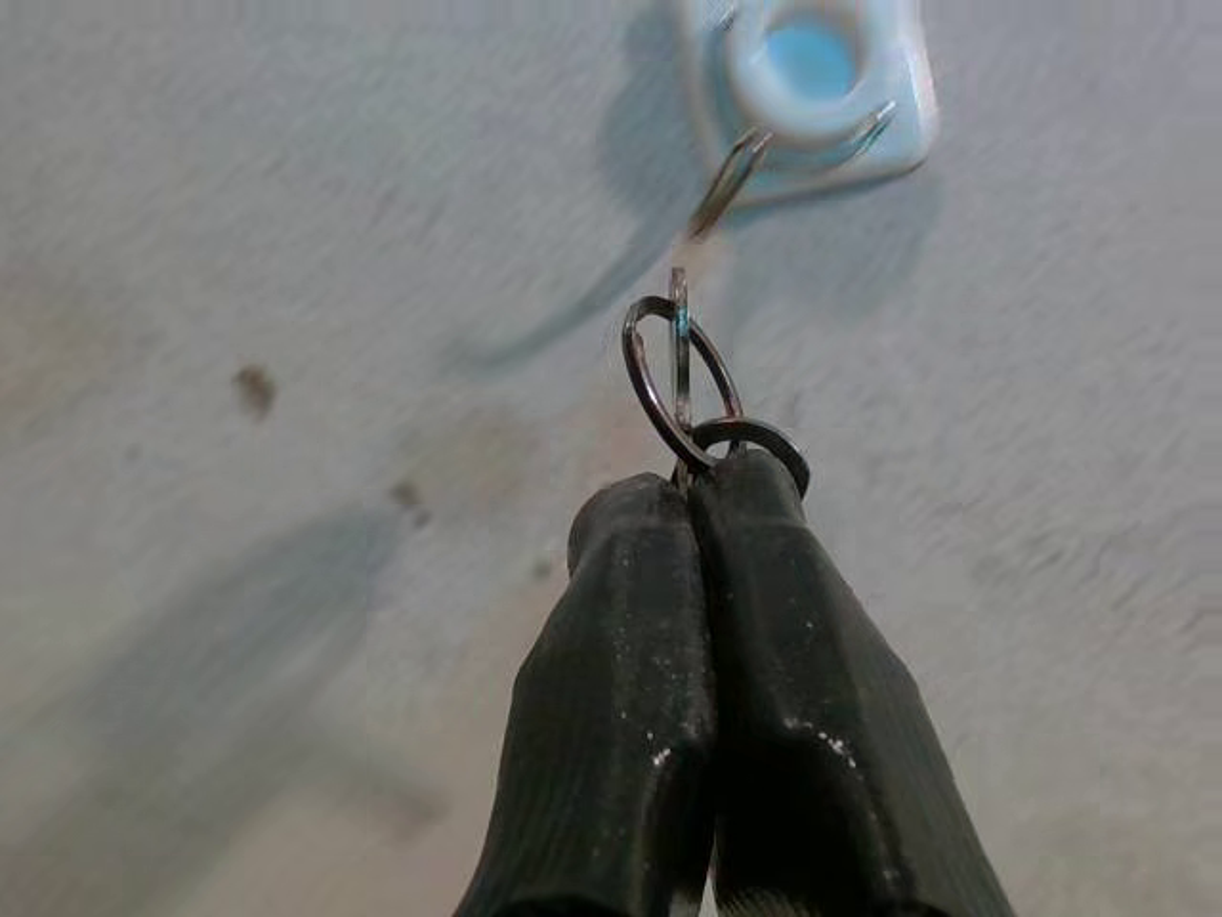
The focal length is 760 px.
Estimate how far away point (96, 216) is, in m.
0.148
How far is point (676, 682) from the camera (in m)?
0.060
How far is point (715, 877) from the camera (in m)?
0.066
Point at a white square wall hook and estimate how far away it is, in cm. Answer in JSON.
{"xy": [825, 75], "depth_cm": 14.3}
